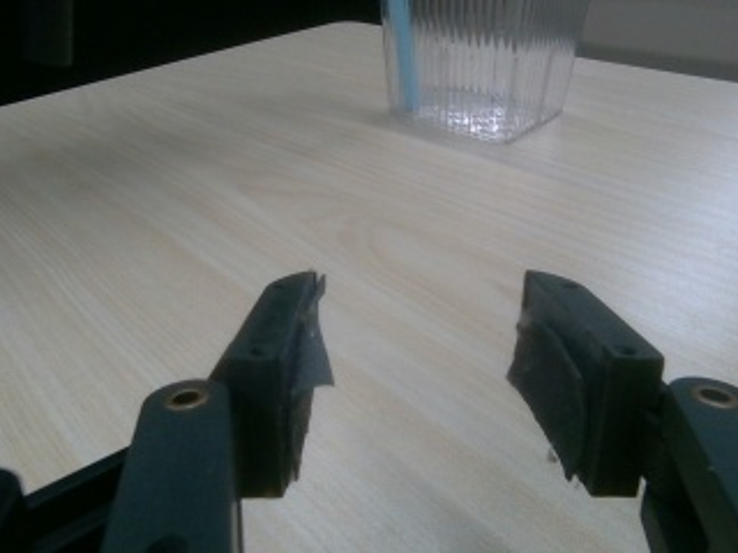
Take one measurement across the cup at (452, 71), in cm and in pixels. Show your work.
Physical size ≈ 12.1 cm
Edge pixels: (386, 71), (570, 71)
Apparent size = 570 − 386 = 184 px
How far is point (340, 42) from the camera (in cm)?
52.0
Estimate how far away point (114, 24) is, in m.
0.517
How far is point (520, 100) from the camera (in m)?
0.299
